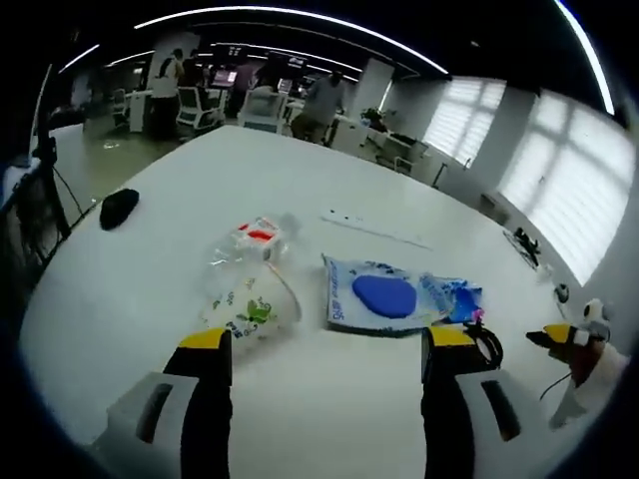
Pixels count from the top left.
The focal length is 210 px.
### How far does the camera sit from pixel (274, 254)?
265 mm

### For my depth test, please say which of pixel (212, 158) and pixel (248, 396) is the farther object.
pixel (212, 158)

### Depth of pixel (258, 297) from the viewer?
172 mm

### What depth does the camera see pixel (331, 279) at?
278 mm

